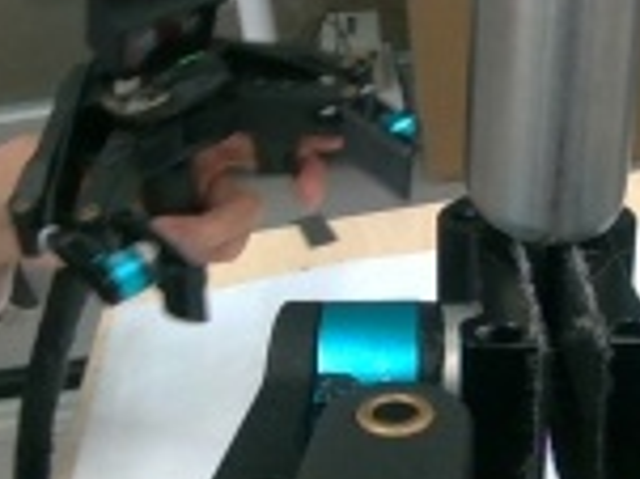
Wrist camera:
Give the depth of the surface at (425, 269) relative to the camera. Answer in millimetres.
599mm
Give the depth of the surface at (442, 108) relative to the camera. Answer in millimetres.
2071mm
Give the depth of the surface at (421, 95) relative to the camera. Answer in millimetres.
2061mm
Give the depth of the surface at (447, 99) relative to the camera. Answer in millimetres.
2062mm
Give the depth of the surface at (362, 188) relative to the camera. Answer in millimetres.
2116mm
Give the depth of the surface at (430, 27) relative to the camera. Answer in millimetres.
1989mm
